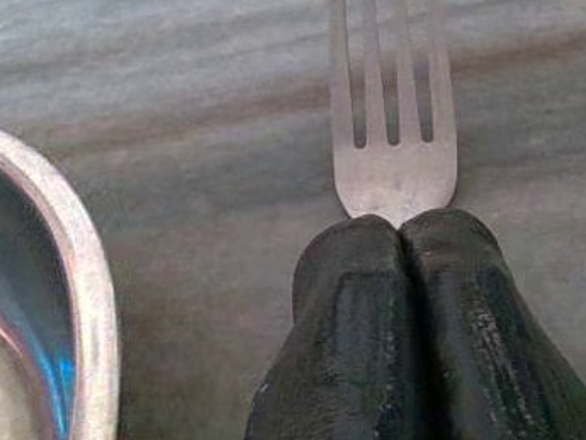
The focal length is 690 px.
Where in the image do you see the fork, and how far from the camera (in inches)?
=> (x=396, y=172), 4.7 in
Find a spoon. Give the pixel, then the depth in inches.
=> There isn't a spoon in this view.
